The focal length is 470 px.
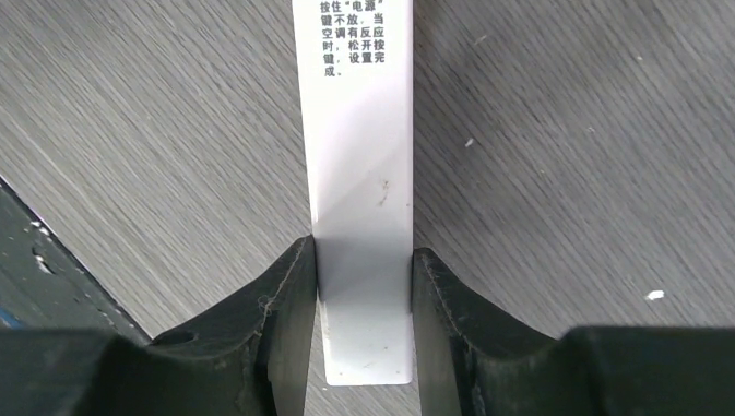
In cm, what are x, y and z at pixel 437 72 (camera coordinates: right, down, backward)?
(2.2, -4.3, -14.9)

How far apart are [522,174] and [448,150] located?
0.083 ft

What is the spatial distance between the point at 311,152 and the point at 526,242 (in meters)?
0.083

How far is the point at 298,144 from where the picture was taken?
0.556 feet

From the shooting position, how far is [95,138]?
0.191 meters

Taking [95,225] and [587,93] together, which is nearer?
[587,93]

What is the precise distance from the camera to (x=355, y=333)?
150 millimetres

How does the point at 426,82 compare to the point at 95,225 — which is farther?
the point at 95,225

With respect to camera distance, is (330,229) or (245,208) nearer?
(330,229)

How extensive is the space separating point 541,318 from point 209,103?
0.472 ft

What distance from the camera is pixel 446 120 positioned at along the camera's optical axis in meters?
0.154

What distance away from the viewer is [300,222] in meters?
0.181

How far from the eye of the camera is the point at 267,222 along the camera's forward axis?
184 millimetres

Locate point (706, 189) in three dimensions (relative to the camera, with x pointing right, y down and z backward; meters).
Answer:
(0.103, -0.006, -0.141)

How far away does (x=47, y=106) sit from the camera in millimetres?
191

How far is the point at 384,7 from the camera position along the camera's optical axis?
0.110 metres

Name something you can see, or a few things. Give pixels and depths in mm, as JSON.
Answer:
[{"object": "white remote control", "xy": [358, 100], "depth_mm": 119}, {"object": "desk", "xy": [618, 100], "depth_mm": 139}]

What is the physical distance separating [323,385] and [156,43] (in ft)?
0.503
